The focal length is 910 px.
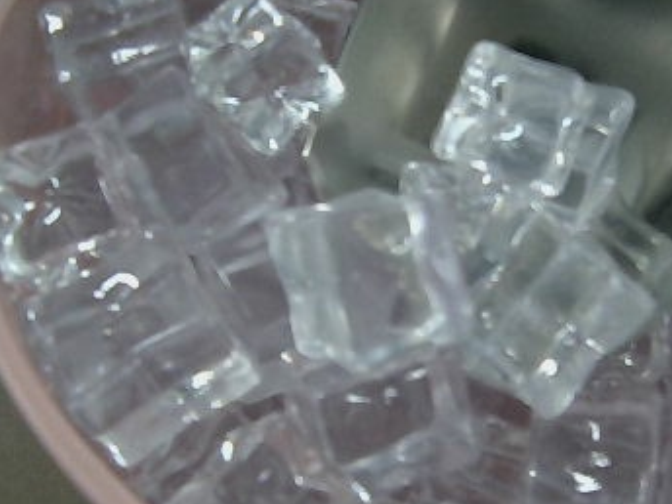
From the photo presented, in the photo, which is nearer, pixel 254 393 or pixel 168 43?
pixel 254 393

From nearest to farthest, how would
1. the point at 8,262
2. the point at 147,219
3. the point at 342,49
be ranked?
the point at 8,262 → the point at 147,219 → the point at 342,49

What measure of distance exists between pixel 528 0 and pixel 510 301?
0.186 feet

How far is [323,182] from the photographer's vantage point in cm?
18.6

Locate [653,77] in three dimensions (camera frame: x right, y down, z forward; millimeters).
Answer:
(58, -32, 163)

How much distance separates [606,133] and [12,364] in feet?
0.351

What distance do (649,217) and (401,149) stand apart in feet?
0.164

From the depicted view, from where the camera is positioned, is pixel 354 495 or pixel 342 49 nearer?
pixel 354 495

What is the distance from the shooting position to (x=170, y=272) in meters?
0.167

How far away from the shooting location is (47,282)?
6.02 inches

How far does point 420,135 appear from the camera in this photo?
0.181 m

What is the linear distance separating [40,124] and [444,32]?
7.7 centimetres

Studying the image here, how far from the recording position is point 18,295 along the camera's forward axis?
147mm

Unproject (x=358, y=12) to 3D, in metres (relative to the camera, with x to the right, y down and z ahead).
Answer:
(0.005, -0.050, 0.192)

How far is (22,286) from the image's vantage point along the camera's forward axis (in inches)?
5.87

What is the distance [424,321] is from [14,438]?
0.379 ft

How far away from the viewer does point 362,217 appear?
169 millimetres

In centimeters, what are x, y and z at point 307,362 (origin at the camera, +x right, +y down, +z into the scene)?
(-0.5, 1.9, 16.0)

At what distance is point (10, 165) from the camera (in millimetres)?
159

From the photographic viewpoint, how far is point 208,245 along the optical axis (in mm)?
174

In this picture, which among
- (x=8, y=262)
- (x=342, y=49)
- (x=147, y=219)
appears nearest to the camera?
(x=8, y=262)

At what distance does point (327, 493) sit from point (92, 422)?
3.9 centimetres

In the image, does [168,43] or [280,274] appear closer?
[280,274]
